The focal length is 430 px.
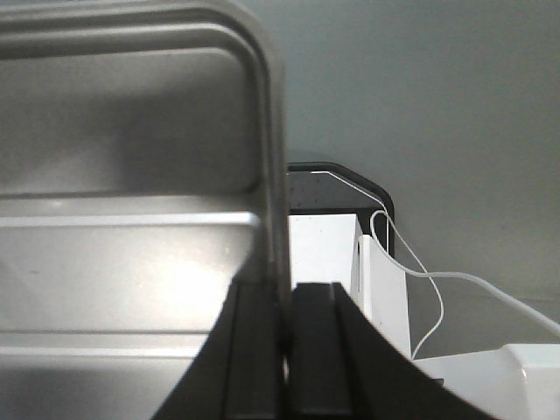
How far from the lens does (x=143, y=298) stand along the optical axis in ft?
0.45

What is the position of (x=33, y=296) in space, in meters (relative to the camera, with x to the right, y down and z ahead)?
(-0.081, 0.034, 0.141)

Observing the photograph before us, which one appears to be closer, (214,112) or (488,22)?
(214,112)

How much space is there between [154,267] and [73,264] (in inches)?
0.93

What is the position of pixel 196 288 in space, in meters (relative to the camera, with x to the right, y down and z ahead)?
(-0.028, 0.031, 0.141)

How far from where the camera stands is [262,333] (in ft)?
0.30

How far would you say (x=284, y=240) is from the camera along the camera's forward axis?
0.399 feet

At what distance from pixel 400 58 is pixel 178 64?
87.1 cm

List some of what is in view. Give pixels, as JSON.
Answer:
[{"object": "white cable", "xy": [411, 272]}]

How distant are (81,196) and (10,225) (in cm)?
3.5

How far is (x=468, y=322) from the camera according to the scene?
1.39 metres

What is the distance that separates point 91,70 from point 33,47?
2.0cm

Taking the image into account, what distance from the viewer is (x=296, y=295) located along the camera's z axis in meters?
0.11

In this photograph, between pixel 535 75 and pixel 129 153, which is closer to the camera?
pixel 129 153

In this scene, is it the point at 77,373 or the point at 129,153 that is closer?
the point at 129,153

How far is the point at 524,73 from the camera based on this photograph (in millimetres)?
905

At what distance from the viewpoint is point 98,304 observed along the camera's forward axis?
13.5cm

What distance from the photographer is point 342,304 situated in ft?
0.34
